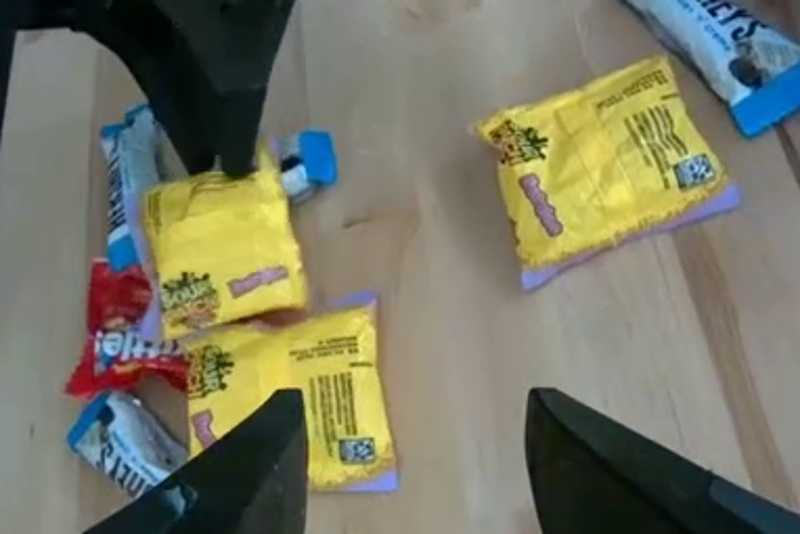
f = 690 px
Q: Suppose the red candy pack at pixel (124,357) is slid to the left in the camera's view while the gripper stays still. Relative to the gripper, is the red candy pack moving away from it or toward it?
(A) away from it
(B) toward it
A: (A)
Q: If the red candy pack is dragged toward the yellow candy at pixel (608,160), which side of the red candy pack trails, left or right?
(A) left
(B) right
A: (A)
Q: If a marble started at the yellow candy at pixel (608,160) and rolled straight toward the right edge of the photo, would it cross the photo's centre line?
(A) no
(B) yes
A: (A)
